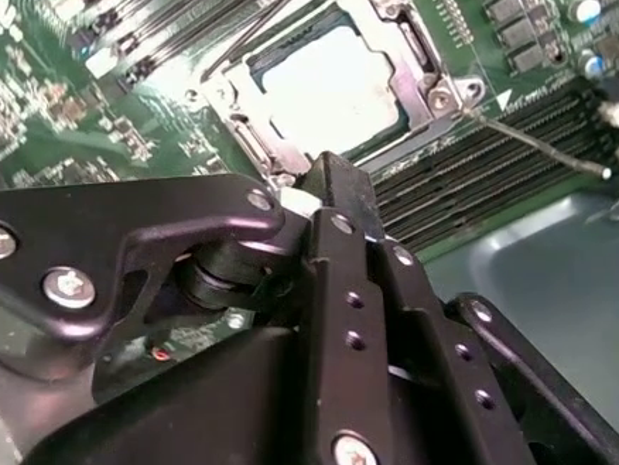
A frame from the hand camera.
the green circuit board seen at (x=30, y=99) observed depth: 22.3 centimetres.
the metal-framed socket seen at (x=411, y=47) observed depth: 20.4 centimetres.
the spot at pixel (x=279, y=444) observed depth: 7.2 centimetres.
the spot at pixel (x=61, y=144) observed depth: 23.3 centimetres.
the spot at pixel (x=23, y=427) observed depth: 6.6 centimetres.
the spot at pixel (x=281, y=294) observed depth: 11.7 centimetres.
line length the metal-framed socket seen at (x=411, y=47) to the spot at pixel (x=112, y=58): 10.9 centimetres.
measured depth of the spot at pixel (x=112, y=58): 20.0 centimetres.
